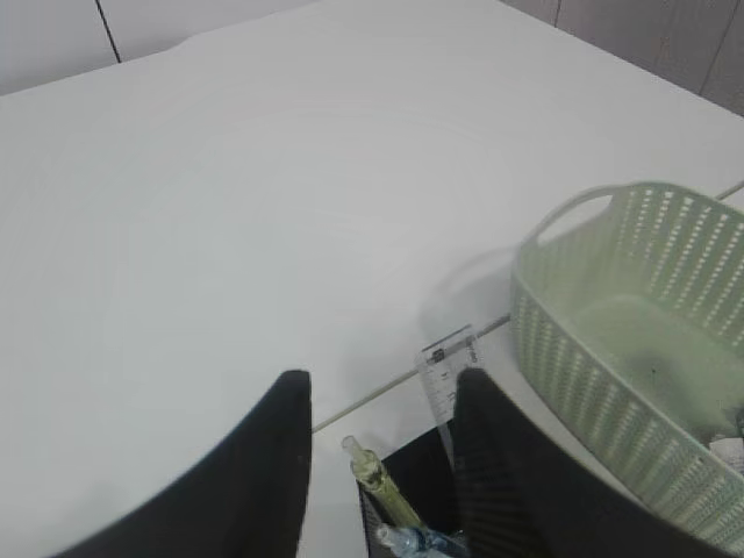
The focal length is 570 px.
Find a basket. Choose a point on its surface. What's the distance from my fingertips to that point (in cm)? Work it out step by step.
Where the fingertips would meet: at (383, 410), depth ≈ 12.0 cm
Basket: at (629, 301), depth ≈ 42.7 cm
Ahead = object depth − fingertip depth = 42.7 − 12.0 = 30.7 cm
Right of the fingertips ≈ 18.8 cm
Down from the fingertips ≈ -0.1 cm
Straight-line distance = √(ahead² + right² + down²) = √(30.7² + 18.8² + (-0.1)²) = 36.0 cm
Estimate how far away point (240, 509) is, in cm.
7.1
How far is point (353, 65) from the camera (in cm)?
70.5
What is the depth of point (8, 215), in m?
0.515
